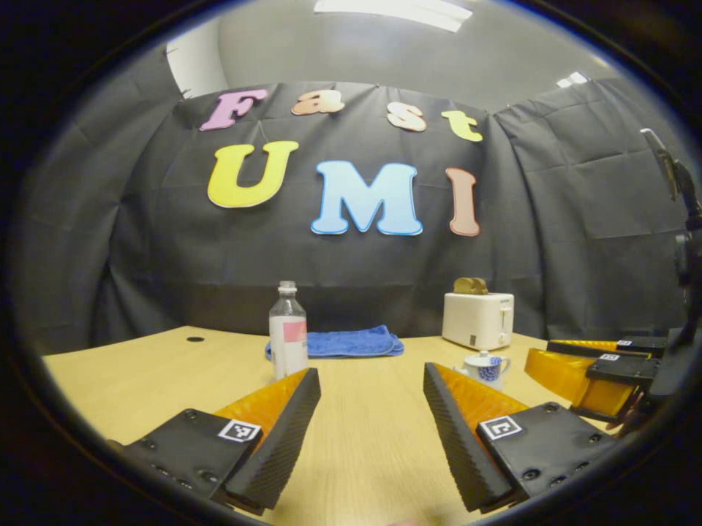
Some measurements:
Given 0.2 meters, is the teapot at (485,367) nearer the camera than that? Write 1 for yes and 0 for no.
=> 0
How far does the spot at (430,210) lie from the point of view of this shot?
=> approx. 0.781 meters
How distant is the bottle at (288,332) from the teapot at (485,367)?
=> approx. 0.310 meters
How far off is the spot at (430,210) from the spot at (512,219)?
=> approx. 0.391 meters
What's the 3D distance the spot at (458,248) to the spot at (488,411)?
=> approx. 0.801 meters
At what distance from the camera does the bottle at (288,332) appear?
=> approx. 0.351 meters
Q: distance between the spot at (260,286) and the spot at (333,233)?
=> approx. 0.302 meters
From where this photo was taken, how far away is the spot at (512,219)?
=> approx. 0.795 meters
